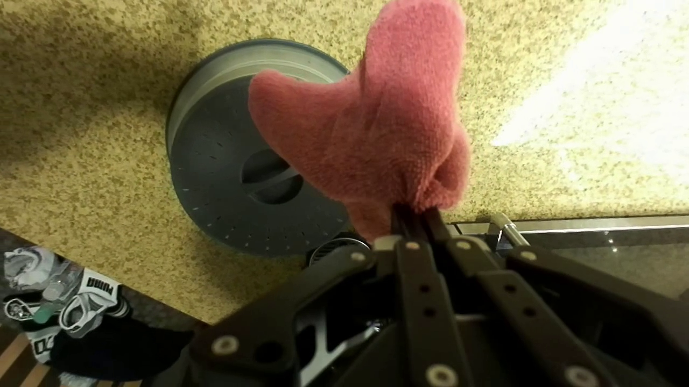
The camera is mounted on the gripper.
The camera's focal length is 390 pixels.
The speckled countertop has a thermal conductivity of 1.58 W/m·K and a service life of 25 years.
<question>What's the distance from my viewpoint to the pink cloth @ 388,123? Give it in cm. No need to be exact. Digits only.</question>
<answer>15</answer>
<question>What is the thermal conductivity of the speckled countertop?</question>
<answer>1.58 W/m·K</answer>
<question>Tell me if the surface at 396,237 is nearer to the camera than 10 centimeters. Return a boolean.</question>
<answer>false</answer>
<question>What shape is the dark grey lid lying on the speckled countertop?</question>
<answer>The dark grey lid is round.</answer>
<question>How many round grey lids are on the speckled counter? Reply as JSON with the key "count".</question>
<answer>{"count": 1}</answer>
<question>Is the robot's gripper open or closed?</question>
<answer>The gripper is closed on the fabric it is holding.</answer>
